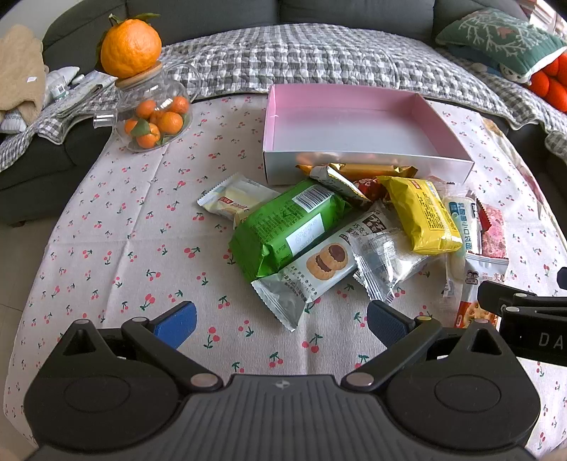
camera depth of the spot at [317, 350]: 18.6 centimetres
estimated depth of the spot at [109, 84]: 47.2 centimetres
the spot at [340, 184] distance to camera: 21.3 centimetres
